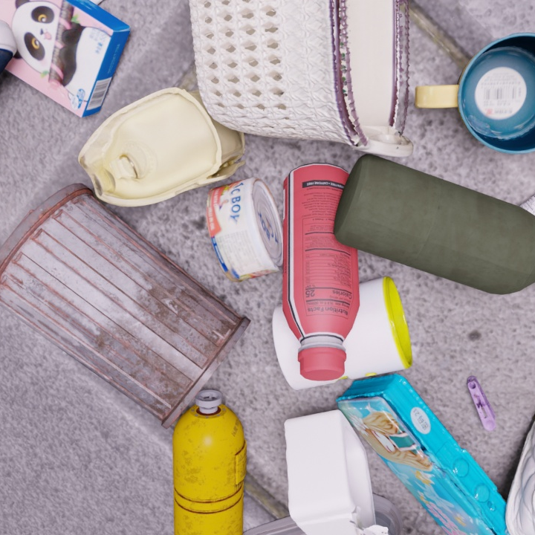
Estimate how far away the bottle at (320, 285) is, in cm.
55.5
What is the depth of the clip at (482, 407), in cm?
63.5
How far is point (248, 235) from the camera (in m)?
0.57
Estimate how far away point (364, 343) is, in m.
0.56
